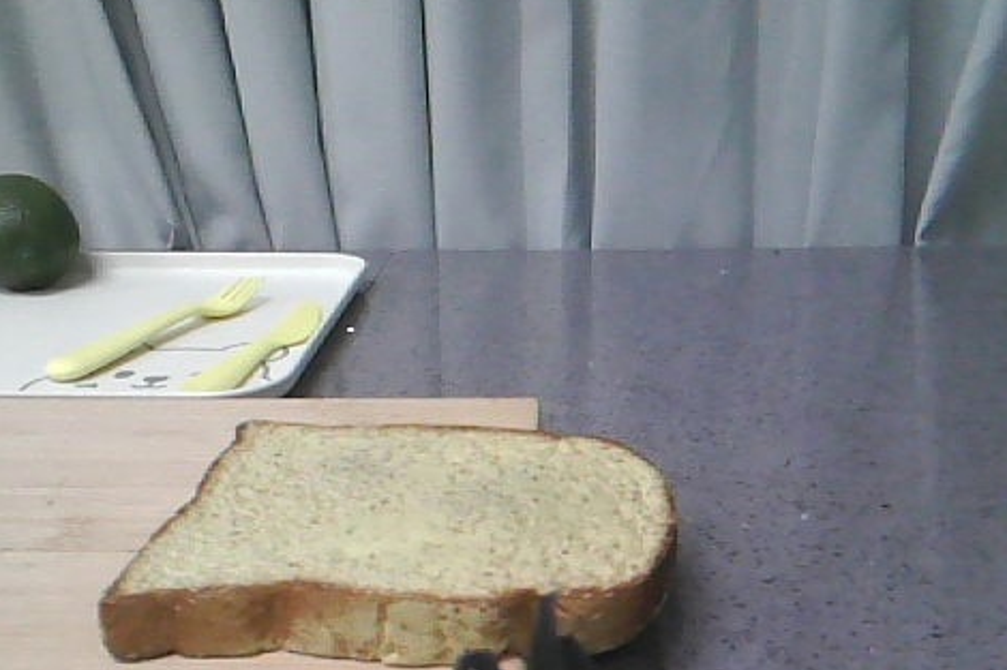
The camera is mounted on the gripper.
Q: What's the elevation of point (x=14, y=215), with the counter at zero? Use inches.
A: 2.0 inches
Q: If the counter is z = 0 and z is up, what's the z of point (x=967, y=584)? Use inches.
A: 0.0 inches
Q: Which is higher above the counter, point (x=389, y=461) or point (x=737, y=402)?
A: Point (x=389, y=461)
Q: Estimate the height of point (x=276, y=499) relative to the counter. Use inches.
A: 1.3 inches
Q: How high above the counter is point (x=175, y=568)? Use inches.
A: 1.3 inches
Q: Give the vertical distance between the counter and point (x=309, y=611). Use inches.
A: 1.1 inches
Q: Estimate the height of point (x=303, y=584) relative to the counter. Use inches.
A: 1.3 inches
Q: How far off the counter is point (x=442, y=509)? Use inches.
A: 1.3 inches
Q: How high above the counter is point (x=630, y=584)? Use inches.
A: 1.3 inches
